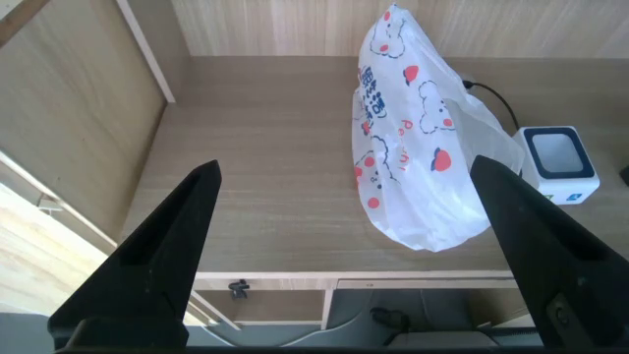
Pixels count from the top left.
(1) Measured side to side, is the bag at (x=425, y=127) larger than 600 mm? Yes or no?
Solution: no
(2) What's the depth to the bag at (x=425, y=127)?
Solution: about 41 cm
